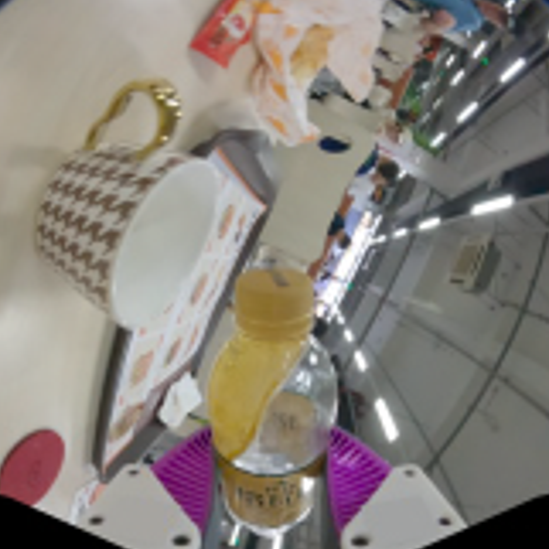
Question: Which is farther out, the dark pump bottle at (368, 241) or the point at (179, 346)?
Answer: Can't see any dark pump bottle

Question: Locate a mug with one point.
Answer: (117, 199)

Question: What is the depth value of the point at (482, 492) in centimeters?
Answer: 196.9

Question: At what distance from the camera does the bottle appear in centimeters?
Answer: 9.0

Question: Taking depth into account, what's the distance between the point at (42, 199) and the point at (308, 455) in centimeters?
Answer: 15.3

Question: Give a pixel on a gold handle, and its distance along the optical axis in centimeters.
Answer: (138, 110), 12.7 cm

